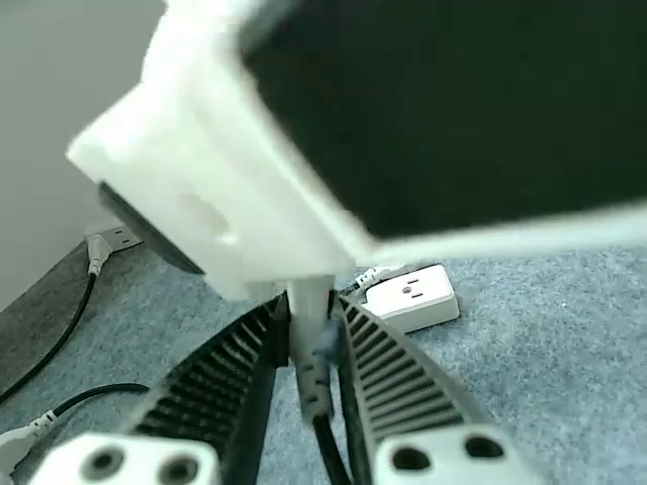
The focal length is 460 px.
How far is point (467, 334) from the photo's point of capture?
260 mm

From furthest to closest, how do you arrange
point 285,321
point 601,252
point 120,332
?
1. point 120,332
2. point 601,252
3. point 285,321

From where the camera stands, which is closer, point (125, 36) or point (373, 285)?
point (373, 285)

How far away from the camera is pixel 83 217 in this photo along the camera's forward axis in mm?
448

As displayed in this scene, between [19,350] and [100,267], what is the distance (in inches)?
3.40

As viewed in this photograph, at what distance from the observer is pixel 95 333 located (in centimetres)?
35.1

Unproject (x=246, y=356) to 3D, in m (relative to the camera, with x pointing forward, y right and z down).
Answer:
(0.105, -0.018, 0.026)

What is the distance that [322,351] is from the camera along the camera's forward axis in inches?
4.72

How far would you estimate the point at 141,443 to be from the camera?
0.076m

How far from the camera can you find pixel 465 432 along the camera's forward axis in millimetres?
78

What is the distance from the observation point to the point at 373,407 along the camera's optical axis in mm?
88

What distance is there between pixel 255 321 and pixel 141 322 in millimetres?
261

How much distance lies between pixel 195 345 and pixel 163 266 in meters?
0.103

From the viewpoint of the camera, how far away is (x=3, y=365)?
0.351 meters

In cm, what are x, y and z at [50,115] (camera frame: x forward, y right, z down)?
(40.7, -24.3, -11.3)

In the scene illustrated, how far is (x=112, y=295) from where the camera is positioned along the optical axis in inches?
14.88

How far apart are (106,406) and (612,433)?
0.285m

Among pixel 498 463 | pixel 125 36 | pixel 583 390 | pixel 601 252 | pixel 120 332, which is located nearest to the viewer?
pixel 498 463

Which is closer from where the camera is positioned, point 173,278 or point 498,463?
point 498,463

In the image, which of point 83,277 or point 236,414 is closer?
point 236,414

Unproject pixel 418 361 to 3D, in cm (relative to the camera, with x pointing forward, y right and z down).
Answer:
(9.9, 2.0, 2.6)

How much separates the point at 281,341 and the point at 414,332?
170 mm

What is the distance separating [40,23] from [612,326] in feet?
1.558
